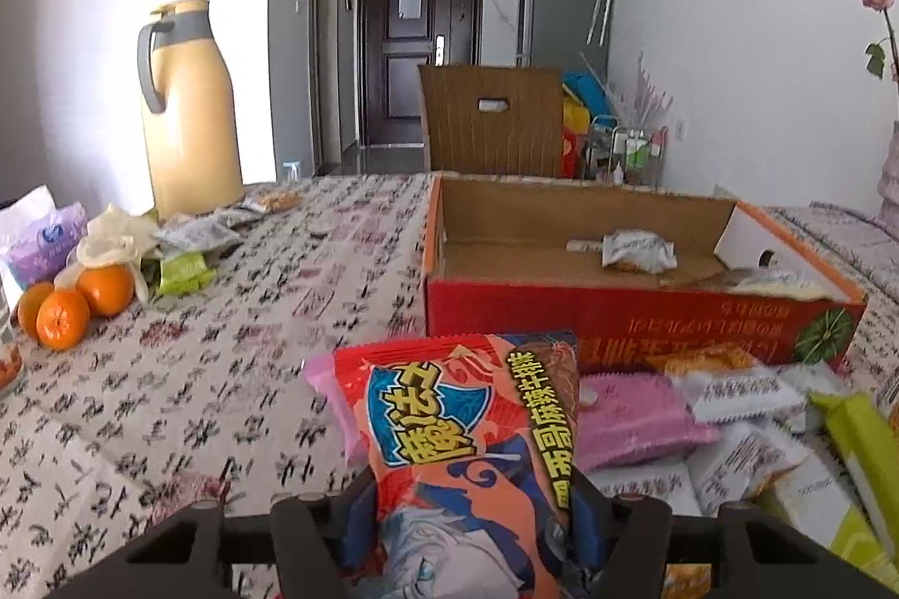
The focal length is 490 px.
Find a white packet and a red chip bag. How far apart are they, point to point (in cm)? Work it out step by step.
White packet: at (736, 468), depth ≈ 20.4 cm
Red chip bag: at (466, 424), depth ≈ 14.4 cm
Difference across the image ≈ 13.1 cm
Depth difference = 20.4 - 14.4 = 6.0 cm
Total distance = sqrt(difference across the image^2 + depth difference^2) = sqrt(13.1^2 + 6.0^2) = 14.4 cm
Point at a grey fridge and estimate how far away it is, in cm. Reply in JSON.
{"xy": [553, 6], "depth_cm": 243.7}
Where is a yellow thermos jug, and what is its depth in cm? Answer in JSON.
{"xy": [185, 80], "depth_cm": 48.0}
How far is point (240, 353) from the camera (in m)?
0.323
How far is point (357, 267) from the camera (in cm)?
44.0
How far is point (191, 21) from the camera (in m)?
0.453
